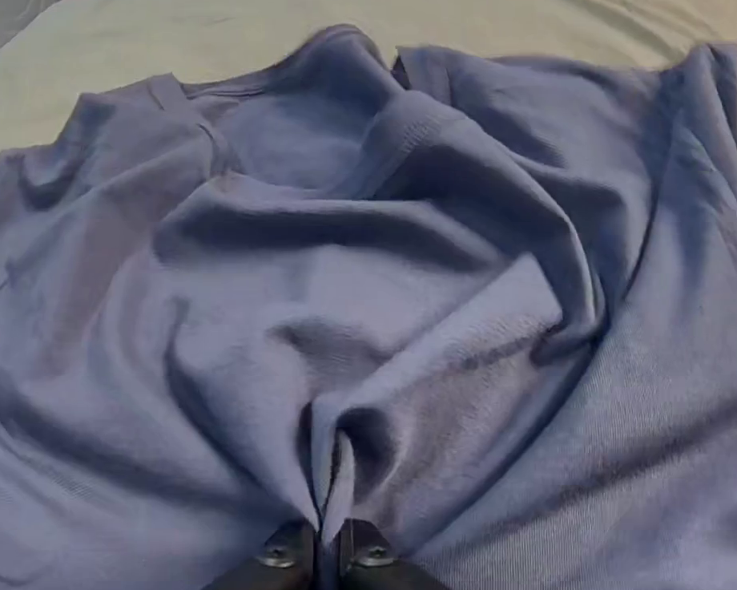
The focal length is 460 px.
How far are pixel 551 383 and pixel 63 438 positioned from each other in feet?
0.498

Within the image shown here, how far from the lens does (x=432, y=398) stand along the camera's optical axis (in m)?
0.118

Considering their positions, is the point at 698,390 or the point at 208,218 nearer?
the point at 698,390

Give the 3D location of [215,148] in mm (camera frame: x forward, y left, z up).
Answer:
(186, 66, 65)

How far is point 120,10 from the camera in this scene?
17.49 inches

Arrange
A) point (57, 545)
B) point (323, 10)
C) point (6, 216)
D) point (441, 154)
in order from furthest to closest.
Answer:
point (323, 10) > point (6, 216) > point (441, 154) > point (57, 545)

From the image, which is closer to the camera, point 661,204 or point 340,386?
point 340,386

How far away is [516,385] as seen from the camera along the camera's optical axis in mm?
125

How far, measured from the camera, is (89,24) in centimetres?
43.7

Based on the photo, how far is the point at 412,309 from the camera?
0.452 ft

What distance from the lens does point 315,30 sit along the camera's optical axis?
0.919 ft

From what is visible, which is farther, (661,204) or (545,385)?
(661,204)

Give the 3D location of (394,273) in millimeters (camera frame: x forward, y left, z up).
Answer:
(147, -8, 7)

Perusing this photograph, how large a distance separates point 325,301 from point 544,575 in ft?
0.319

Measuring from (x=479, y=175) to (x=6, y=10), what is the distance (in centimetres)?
251.6

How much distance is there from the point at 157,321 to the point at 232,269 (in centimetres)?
3.2

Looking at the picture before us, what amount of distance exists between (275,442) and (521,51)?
25.0 centimetres

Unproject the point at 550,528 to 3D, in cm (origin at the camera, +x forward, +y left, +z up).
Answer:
(10.1, -4.8, -5.8)

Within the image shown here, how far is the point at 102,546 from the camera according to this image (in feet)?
0.343

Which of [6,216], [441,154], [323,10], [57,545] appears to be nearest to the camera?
[57,545]

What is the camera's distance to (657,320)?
0.127m

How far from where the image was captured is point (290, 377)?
121 mm

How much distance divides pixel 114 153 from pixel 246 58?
127mm
